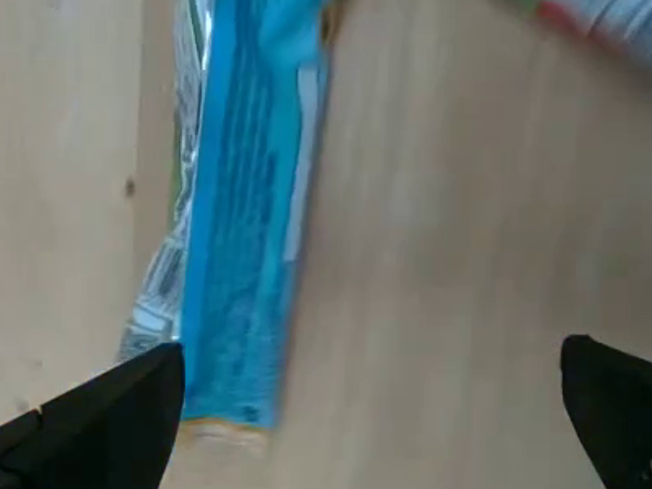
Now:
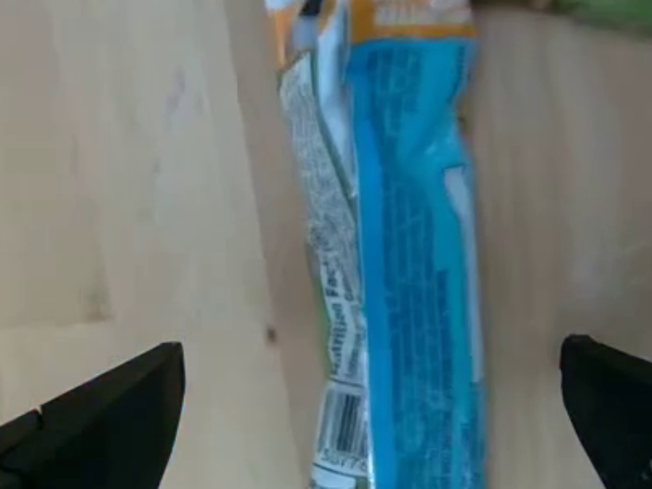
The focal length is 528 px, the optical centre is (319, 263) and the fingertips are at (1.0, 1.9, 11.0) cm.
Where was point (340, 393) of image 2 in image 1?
[172, 248]
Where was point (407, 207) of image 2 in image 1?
[253, 83]
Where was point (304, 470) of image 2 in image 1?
[130, 306]
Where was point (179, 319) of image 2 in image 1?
[51, 156]
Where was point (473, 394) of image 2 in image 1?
[282, 270]
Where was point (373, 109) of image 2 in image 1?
out of view
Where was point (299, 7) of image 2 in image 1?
out of view
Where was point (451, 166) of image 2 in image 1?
[307, 67]
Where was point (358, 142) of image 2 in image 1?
[218, 9]
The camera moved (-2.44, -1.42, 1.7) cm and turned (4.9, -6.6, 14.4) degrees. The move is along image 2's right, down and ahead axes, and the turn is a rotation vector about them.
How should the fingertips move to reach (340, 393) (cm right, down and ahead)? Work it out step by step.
Same point in image 1: (172, 248)
Lens distortion: small
With the camera's turn undone = (172, 248) rotated by (-4.9, 6.6, -14.4) degrees = (241, 321)
Disparity in x = 241 - 340 = -99 px
Pixels from centre = 241 - 319 = -78 px
Depth = (focal length * move right - pixels from centre * move ahead) / disparity = (528 * (-2.44) - (-78) * 1.7) / (-99) = (-1288.32 - (-132.6)) / (-99) = -1155.72 / (-99) = 11.7 cm
Right of the camera = (x - centre x) * depth / focal length = (340 - 319) * 11.7 / 528 = 0.5 cm
Down from the camera = (y - centre y) * depth / focal length = (393 - 263) * 11.7 / 528 = 2.9 cm
Offset = (right, down, depth) - fingertips = (0.5, 2.9, 11.7) - (1.0, 1.9, 11.0) = (-0.5, 1.0, 0.7) cm
Between the fingers? maybe
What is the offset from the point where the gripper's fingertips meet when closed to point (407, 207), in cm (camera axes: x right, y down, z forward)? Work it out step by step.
Same point in image 1: (253, 83)
Lens distortion: small
With the camera's turn undone = (253, 83) rotated by (-4.9, 6.6, -14.4) degrees = (279, 147)
Disparity in x = 279 - 407 = -128 px
Pixels from centre = 279 - 319 = -40 px
Depth = (focal length * move right - pixels from centre * move ahead) / disparity = (528 * (-2.44) - (-40) * 1.7) / (-128) = (-1288.32 - (-68)) / (-128) = -1220.32 / (-128) = 9.5 cm
Right of the camera = (x - centre x) * depth / focal length = (407 - 319) * 9.5 / 528 = 1.6 cm
Down from the camera = (y - centre y) * depth / focal length = (207 - 263) * 9.5 / 528 = -1.0 cm
Offset = (right, down, depth) - fingertips = (1.6, -1.0, 9.5) - (1.0, 1.9, 11.0) = (0.6, -2.9, -1.5) cm
Between the fingers? no
